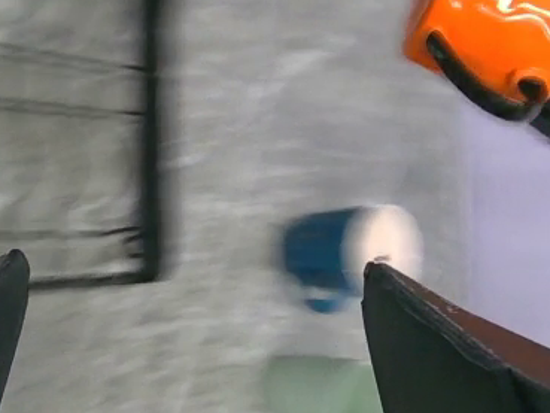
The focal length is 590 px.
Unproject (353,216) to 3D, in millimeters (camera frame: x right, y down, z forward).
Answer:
(68, 9, 521)

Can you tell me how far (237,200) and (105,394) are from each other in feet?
0.689

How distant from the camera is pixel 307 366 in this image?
53.7cm

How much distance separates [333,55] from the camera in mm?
663

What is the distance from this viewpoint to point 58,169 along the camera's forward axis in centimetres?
42.7

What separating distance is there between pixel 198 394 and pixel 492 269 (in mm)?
532

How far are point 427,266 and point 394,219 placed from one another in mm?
263

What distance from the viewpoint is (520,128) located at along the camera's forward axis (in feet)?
2.803

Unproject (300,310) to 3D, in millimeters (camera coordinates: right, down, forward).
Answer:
(25, 107, 609)

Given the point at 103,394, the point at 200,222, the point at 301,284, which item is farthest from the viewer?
the point at 301,284

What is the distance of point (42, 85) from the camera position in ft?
1.378

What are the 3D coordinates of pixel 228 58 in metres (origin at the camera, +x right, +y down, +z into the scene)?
(-0.044, -0.140, 0.553)

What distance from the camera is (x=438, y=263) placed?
2.623ft

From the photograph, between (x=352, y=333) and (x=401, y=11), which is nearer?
(x=352, y=333)

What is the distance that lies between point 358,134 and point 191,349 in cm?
32.3

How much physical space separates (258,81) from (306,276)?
19.6cm

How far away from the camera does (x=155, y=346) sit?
483 millimetres

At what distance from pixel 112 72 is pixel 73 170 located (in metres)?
0.089

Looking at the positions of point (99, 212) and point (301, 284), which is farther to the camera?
point (301, 284)

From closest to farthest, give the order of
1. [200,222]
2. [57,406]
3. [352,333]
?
[57,406]
[200,222]
[352,333]

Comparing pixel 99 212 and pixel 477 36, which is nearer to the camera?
pixel 477 36

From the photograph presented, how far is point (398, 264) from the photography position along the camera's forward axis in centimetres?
55.0

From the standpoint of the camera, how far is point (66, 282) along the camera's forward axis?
1.407 ft
